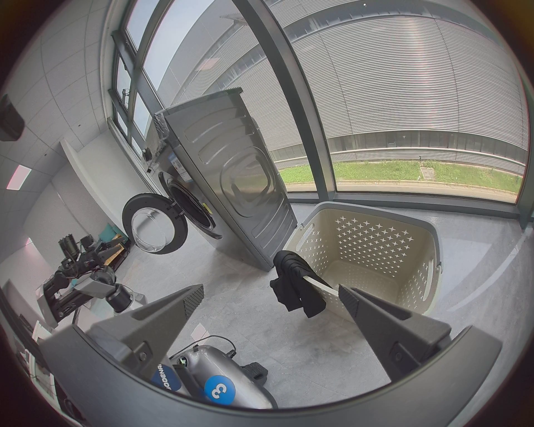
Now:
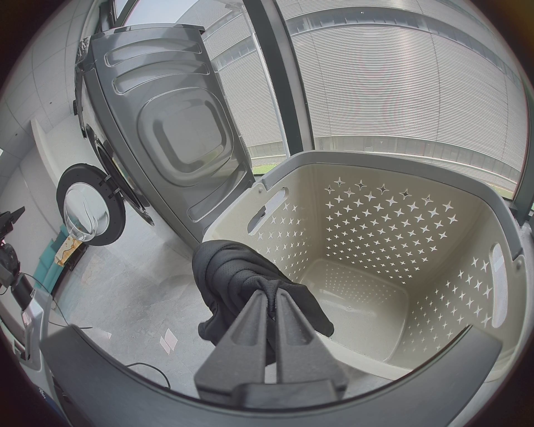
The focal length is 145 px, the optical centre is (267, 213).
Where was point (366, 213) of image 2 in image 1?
[360, 234]
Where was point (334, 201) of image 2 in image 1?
[341, 227]
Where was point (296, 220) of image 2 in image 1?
[319, 239]
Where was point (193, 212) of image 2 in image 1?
[254, 232]
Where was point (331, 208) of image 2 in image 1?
[340, 231]
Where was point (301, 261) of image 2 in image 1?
[323, 263]
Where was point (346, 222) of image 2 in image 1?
[349, 238]
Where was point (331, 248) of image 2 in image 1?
[343, 253]
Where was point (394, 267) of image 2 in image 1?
[384, 265]
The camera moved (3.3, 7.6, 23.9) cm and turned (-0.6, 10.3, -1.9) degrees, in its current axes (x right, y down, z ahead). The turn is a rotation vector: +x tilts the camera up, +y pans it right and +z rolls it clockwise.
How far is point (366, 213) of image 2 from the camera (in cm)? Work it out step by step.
Match in image 1: (360, 234)
Lens distortion: too large to triangulate
Depth ≈ 25.4 cm
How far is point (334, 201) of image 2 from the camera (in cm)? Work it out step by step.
Match in image 1: (341, 227)
Lens distortion: too large to triangulate
Depth ≈ 28.7 cm
